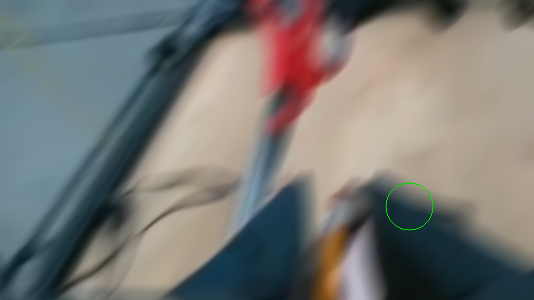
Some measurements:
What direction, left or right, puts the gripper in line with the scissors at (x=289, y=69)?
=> left
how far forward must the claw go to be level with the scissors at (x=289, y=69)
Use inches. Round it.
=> 5in
